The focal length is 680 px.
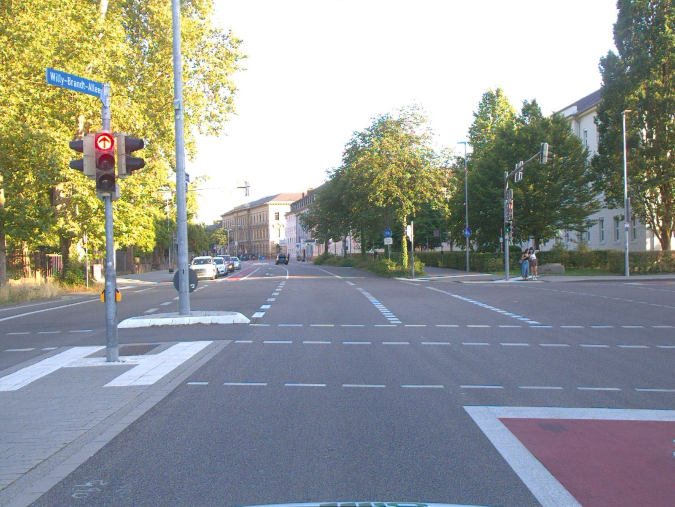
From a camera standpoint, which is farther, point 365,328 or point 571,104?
point 571,104

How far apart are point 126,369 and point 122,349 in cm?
233

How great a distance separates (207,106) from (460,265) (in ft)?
72.3

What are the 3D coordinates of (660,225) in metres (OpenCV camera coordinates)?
(19.85, -1.62, 41.82)

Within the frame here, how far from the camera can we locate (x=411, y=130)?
43.6 m

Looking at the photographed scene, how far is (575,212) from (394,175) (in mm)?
13771

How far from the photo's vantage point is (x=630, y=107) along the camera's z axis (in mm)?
40821

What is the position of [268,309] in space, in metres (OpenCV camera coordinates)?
(-1.95, 1.51, 19.23)

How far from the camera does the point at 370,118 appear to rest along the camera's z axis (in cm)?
4968

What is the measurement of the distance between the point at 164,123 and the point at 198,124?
2382mm

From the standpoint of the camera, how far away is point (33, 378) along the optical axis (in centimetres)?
888

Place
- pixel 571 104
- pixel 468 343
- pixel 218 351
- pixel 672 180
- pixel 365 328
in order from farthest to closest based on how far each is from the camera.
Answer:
pixel 571 104 → pixel 672 180 → pixel 365 328 → pixel 468 343 → pixel 218 351

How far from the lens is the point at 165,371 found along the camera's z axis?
351 inches

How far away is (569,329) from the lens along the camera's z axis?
1443 cm

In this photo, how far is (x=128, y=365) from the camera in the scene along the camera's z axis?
31.3ft

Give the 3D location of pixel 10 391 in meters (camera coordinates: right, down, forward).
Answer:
(-3.84, 1.55, 8.00)

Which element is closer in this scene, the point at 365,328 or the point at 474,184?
the point at 365,328

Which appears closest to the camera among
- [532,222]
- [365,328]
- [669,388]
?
[669,388]

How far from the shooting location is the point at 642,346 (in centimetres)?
1185

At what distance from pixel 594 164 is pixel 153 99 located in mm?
28014

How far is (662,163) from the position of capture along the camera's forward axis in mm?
39129

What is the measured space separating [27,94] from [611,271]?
105ft

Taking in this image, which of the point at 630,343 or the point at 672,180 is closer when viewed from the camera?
the point at 630,343
